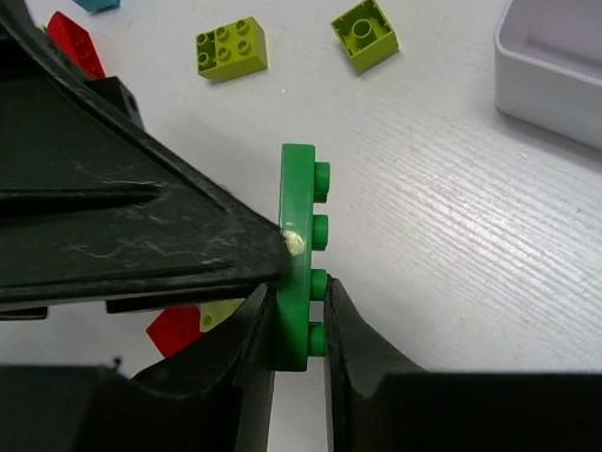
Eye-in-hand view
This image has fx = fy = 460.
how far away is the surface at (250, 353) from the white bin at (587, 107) 21.1 centimeters
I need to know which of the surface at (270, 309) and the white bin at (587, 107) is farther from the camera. The white bin at (587, 107)
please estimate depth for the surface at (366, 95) 31.0 centimeters
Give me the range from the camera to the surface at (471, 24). 29.2 centimeters
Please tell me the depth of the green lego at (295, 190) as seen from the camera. 13.1 centimeters
